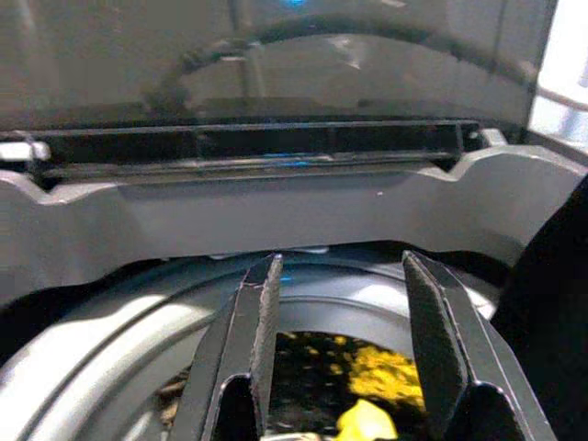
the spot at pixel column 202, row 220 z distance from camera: 286 mm
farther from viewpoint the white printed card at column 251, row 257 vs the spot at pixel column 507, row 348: Can't see any white printed card
